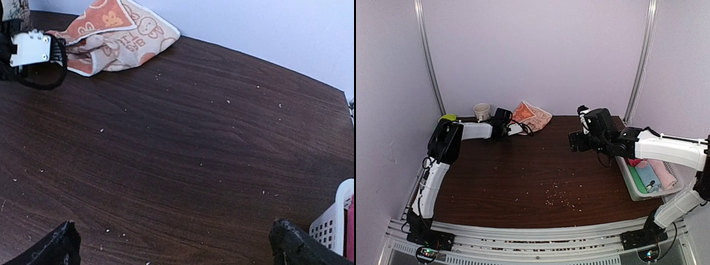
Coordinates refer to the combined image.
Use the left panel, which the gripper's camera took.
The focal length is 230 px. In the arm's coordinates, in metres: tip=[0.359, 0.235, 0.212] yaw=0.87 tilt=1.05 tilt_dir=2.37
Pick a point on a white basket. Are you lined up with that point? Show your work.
White basket: pixel (330, 224)
Spot straight below the gripper: (159, 252)
Error right in the image: about 0.214 m
Error up in the image: about 0.004 m
Image right, in the arm's axes = (cos(yaw), sin(yaw)) = (cos(0.87), sin(0.87)) = (0.645, 0.764)
Image up, in the arm's axes = (-sin(yaw), cos(yaw)) = (-0.764, 0.645)
Move = error right * image right + error up * image up = 0.214 * (0.645, 0.764) + 0.004 * (-0.764, 0.645) = (0.135, 0.166) m
Target = tip + move = (0.359, 0.235) + (0.135, 0.166) = (0.494, 0.401) m
Distance to move = sqrt(0.135^2 + 0.166^2) = 0.214 m
Lined up (within 0.02 m)? 0.214 >= 0.02, so no
